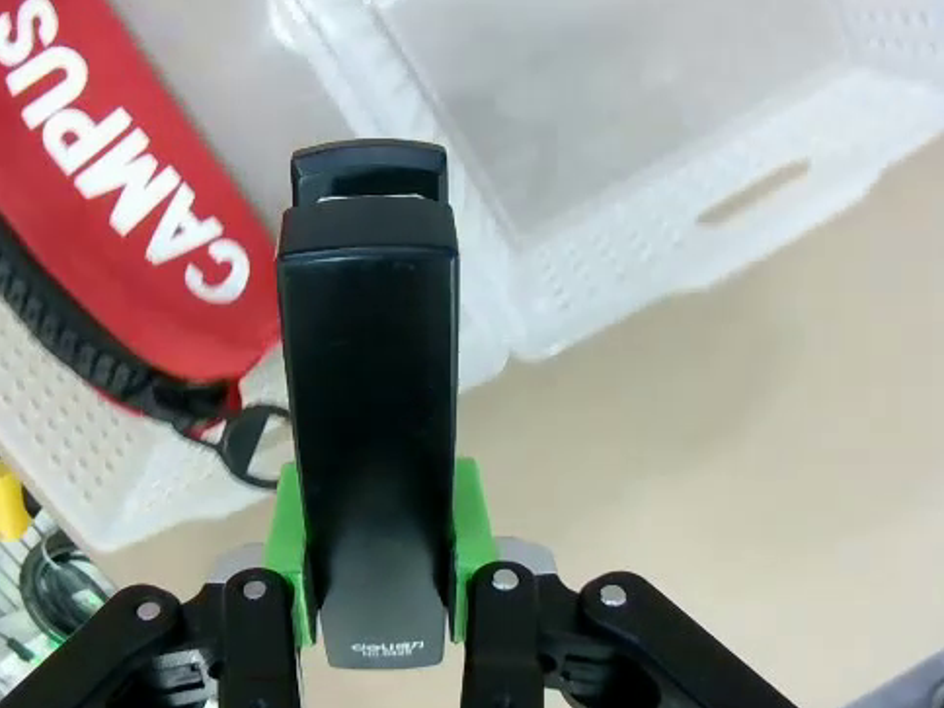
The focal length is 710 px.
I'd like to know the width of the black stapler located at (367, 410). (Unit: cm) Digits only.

2.5

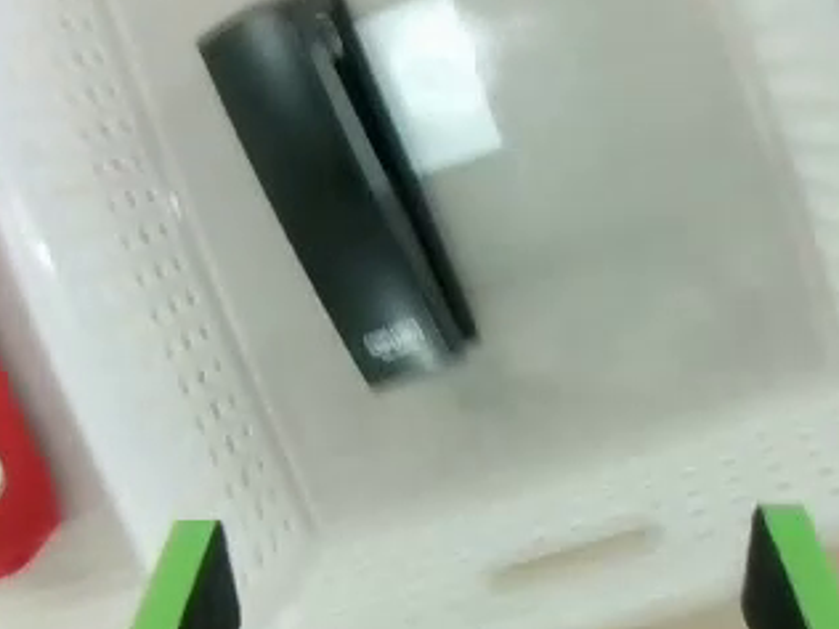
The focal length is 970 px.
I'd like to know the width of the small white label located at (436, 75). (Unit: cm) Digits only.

3.3

